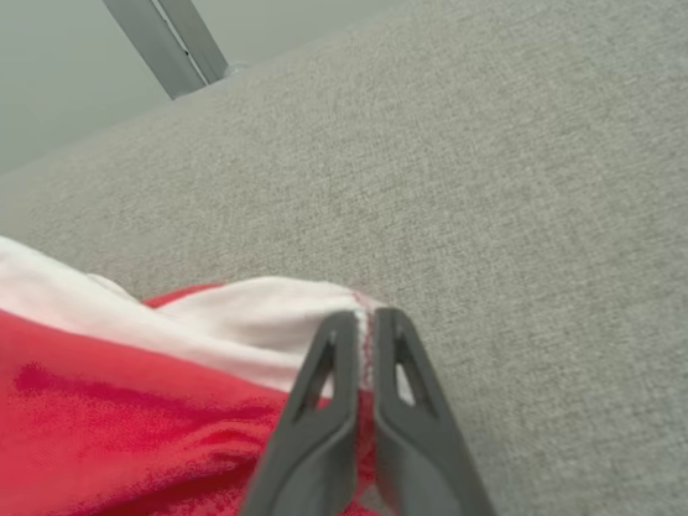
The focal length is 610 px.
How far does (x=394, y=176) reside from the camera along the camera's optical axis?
0.188m

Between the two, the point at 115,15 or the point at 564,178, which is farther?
the point at 115,15

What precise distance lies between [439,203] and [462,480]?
0.112 meters

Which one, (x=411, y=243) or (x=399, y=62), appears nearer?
(x=411, y=243)

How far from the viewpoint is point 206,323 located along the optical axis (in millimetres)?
146

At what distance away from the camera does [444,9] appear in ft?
0.885

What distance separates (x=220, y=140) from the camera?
0.832 feet

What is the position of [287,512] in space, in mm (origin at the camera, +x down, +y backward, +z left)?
(28, -67, 6)

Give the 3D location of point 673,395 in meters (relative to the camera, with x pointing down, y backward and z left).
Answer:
(0.026, -0.113, -0.062)

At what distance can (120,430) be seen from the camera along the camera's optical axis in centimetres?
14.8

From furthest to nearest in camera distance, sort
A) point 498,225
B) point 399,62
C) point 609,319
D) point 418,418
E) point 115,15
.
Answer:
1. point 115,15
2. point 399,62
3. point 498,225
4. point 609,319
5. point 418,418

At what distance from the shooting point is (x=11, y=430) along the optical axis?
0.529 ft

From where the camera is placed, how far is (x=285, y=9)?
0.610 meters

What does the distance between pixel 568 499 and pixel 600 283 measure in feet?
0.160

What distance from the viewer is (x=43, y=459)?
0.151m

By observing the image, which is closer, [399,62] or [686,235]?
[686,235]

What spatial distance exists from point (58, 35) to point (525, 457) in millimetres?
630

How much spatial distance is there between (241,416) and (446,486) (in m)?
0.073

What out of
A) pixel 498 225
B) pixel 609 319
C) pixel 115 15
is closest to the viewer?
pixel 609 319

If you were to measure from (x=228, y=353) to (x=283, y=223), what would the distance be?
6.3 cm

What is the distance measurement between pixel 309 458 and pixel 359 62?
0.214 metres

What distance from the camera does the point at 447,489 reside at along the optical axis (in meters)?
0.066

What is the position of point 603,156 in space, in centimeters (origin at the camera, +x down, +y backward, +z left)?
(-2.6, -16.1, -6.8)
